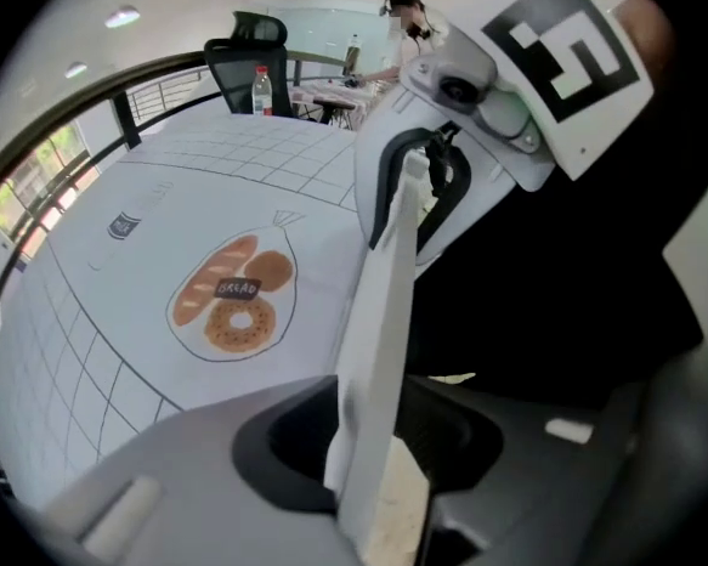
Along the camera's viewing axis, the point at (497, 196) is 9.2 centimeters out.
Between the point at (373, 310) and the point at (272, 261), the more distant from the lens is the point at (272, 261).
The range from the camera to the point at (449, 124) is 8.2 centimeters.
